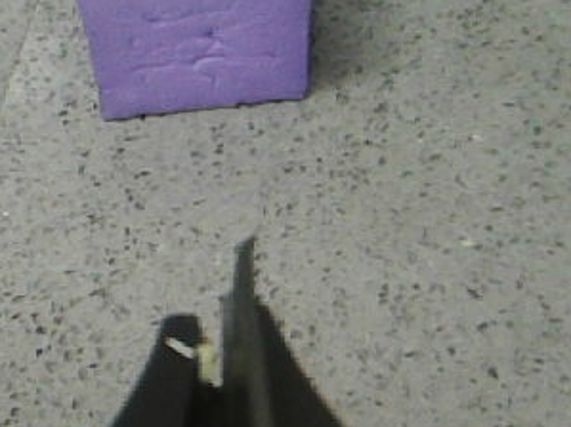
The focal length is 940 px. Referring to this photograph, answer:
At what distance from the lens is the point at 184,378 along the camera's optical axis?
96 millimetres

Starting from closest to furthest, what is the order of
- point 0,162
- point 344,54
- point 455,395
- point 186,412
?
point 186,412 < point 455,395 < point 0,162 < point 344,54

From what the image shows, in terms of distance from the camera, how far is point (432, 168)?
0.838 feet

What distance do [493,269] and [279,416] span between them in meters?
0.160

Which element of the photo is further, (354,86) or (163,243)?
(354,86)

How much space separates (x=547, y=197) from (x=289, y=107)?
0.072 meters

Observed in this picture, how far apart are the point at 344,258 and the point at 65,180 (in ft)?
0.256

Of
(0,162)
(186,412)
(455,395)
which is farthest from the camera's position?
(0,162)

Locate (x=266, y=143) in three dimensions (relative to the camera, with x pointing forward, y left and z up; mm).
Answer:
(259, 5, 19)

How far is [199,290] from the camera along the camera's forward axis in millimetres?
236

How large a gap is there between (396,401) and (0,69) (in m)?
0.147

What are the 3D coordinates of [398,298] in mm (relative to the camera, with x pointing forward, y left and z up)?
(236, -27, -20)

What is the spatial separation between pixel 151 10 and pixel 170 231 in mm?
58

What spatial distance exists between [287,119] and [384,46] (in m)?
0.039

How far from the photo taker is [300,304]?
9.24 inches

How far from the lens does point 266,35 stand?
241 millimetres

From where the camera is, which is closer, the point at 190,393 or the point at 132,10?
the point at 190,393

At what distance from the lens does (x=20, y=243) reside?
0.242 meters

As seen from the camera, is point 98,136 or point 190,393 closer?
point 190,393

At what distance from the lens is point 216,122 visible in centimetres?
26.3

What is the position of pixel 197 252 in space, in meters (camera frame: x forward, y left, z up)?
(0.242, 0.023, -0.010)

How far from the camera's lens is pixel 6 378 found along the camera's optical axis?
0.223 meters

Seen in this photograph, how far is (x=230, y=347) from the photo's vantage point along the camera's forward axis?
104 millimetres
